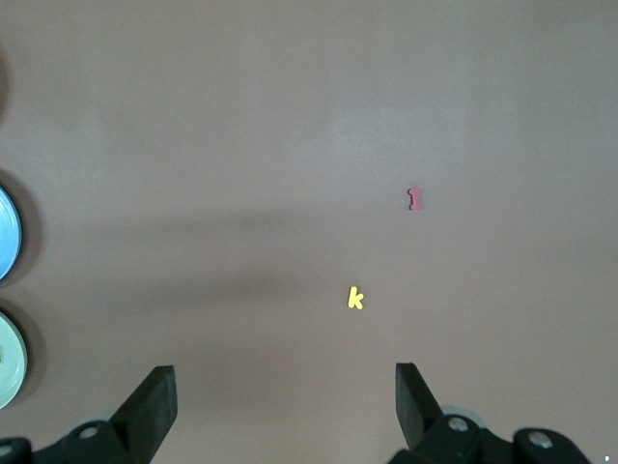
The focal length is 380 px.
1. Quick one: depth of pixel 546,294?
57.6 centimeters
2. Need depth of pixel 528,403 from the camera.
60.5 centimeters
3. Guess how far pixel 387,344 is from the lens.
59.2 centimeters
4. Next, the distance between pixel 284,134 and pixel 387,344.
36.1 centimeters
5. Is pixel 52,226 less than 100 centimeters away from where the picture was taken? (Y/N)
Y
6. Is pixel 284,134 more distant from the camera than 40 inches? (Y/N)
N
